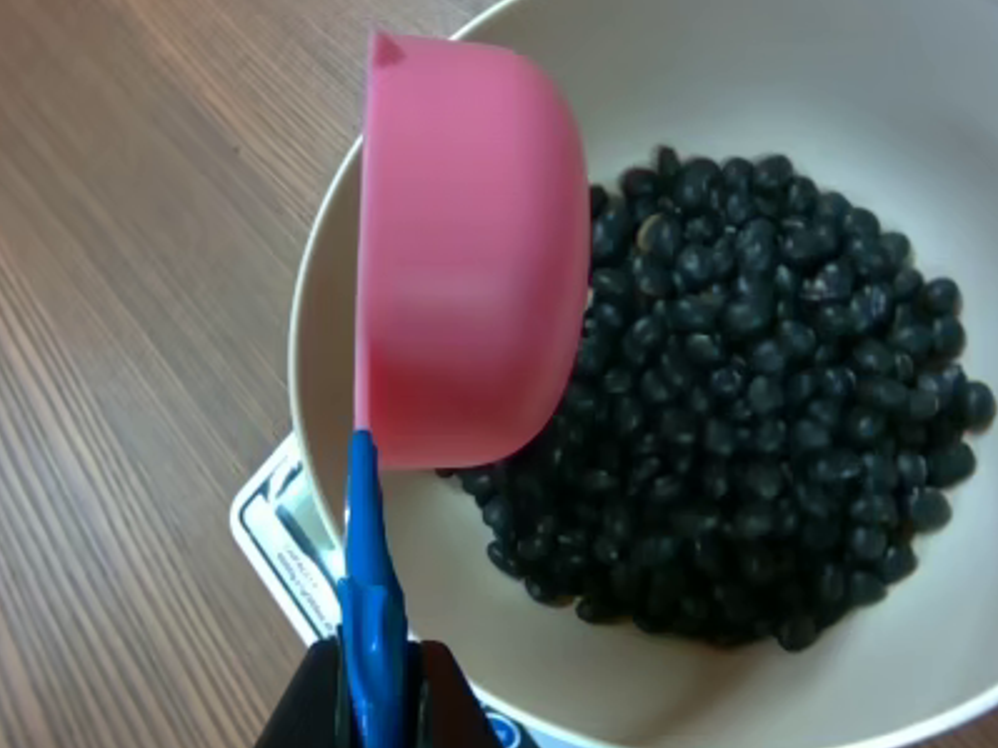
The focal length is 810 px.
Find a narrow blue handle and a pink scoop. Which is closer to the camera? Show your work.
Narrow blue handle: pixel (368, 589), depth: about 8.1 cm
Pink scoop: pixel (473, 198), depth: about 12.5 cm
Comparison: 8.1 < 12.5
Closer: narrow blue handle
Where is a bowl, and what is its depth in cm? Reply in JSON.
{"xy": [846, 51], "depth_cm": 17.4}
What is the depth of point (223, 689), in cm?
30.0
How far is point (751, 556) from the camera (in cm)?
17.9
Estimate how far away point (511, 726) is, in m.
0.235
